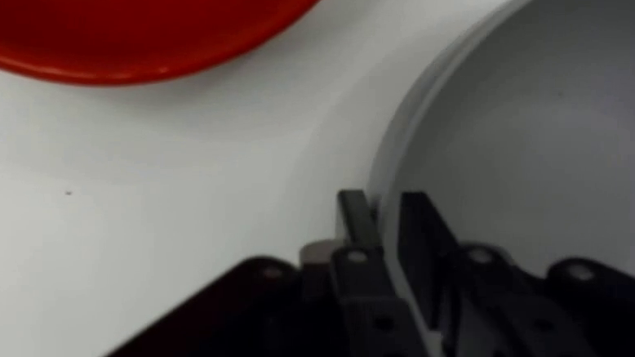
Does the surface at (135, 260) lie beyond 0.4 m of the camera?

nope

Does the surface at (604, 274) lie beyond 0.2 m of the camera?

nope

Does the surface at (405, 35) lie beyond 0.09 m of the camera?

yep

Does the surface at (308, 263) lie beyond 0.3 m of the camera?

nope

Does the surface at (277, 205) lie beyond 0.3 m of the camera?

nope

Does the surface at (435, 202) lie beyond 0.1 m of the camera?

yep

